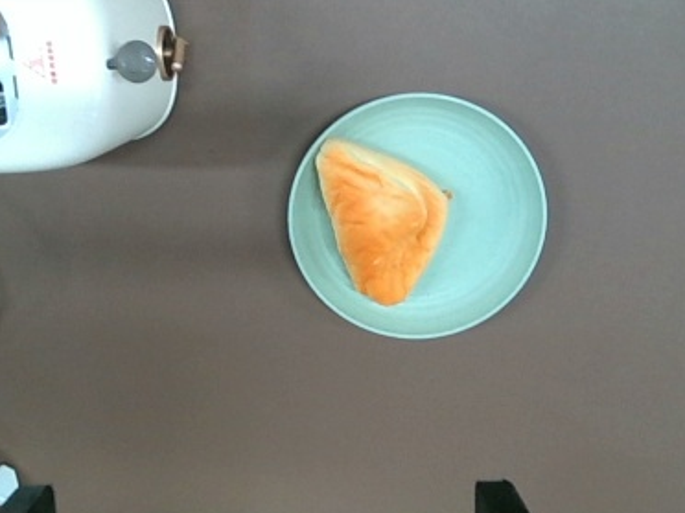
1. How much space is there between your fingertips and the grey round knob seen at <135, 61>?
31.0 centimeters
